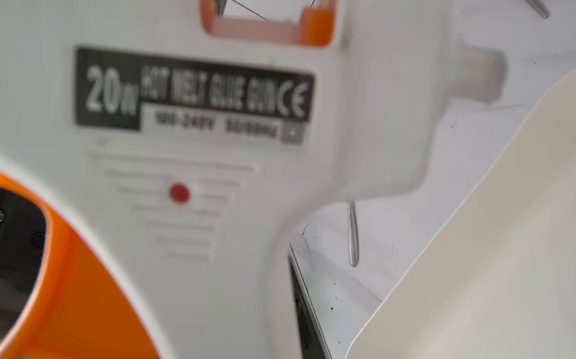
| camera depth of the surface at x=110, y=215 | 63mm |
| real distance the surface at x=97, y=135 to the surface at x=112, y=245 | 16mm |
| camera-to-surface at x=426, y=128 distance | 72mm |
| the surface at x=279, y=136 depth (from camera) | 67mm |
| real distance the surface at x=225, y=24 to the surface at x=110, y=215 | 33mm |
